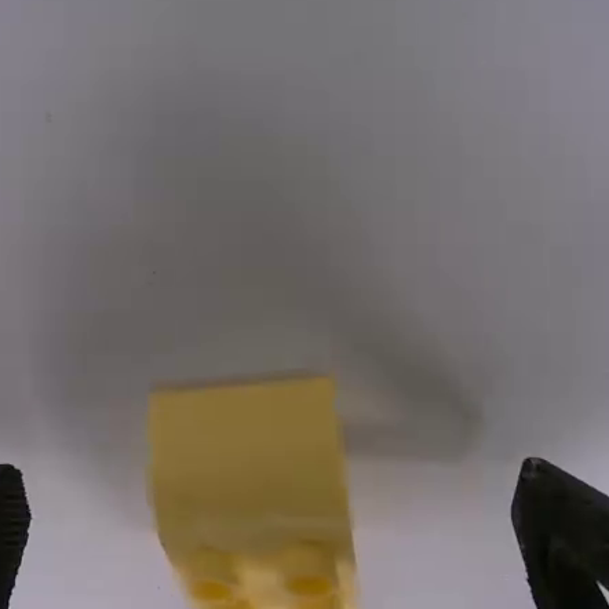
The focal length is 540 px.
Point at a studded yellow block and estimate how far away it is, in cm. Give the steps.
Position in the image: (252, 467)
Edge pixels: (154, 512), (348, 495)
Apparent size = sqrt((348 - 154)^2 + (512 - 495)^2) = 195 px
Physical size ≈ 3.1 cm
Distance = focal length * physical size / apparent size = 540 * 3.1 / 195 = 8.6 cm
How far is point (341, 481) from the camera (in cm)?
8.6
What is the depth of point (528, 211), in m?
0.075
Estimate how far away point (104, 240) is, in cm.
7.9
